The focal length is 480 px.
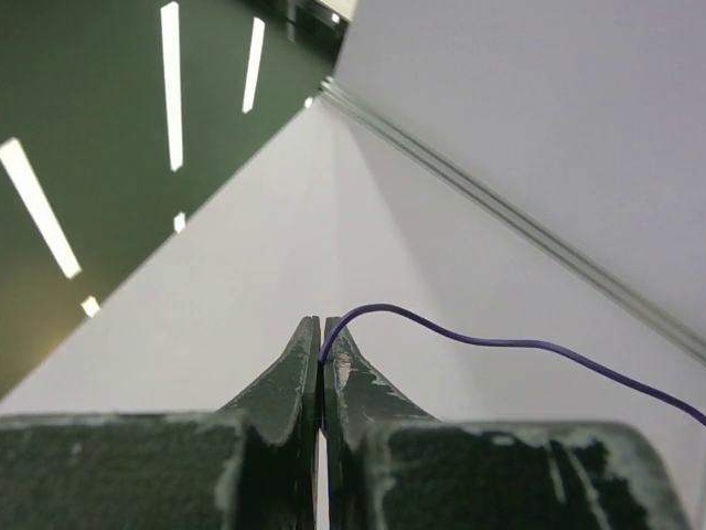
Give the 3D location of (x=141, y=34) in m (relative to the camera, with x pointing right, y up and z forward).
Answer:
(-0.516, 0.560, 1.130)

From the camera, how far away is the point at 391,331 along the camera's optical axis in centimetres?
77.6

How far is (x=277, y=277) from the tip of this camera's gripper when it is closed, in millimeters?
618

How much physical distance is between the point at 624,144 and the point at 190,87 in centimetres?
94.2

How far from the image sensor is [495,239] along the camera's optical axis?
0.922m

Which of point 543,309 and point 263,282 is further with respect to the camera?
point 543,309

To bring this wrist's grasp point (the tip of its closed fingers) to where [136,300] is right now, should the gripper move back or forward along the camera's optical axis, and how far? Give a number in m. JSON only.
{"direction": "forward", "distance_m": 0.526}

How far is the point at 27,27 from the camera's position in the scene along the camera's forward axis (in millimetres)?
993

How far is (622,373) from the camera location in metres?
0.873

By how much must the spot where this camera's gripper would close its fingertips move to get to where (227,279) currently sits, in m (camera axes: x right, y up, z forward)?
(-0.186, -0.004, 0.582)

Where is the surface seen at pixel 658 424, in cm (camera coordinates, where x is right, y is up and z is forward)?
(52.8, -27.7, 84.7)

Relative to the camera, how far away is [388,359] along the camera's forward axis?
2.475 ft

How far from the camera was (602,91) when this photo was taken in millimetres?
706

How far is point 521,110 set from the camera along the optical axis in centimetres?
79.3

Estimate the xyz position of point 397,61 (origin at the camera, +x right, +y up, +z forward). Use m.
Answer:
(0.077, 0.360, 0.847)

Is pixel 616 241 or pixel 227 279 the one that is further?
pixel 616 241

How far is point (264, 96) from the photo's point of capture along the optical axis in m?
1.266

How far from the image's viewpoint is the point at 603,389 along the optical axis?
0.848 metres

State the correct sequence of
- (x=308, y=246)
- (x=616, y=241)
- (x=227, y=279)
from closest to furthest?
1. (x=227, y=279)
2. (x=308, y=246)
3. (x=616, y=241)

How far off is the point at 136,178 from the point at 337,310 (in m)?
0.566

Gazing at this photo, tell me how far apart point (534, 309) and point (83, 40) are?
44.41 inches

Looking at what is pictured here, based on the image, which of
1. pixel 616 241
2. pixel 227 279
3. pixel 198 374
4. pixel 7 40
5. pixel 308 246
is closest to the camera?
pixel 198 374

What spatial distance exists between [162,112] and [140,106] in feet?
0.160

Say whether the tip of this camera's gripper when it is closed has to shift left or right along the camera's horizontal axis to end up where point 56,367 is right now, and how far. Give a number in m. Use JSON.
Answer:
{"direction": "left", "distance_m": 0.384}

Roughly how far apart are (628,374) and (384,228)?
51.2cm

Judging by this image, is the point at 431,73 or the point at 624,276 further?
the point at 624,276

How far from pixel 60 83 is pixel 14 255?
39.4 cm
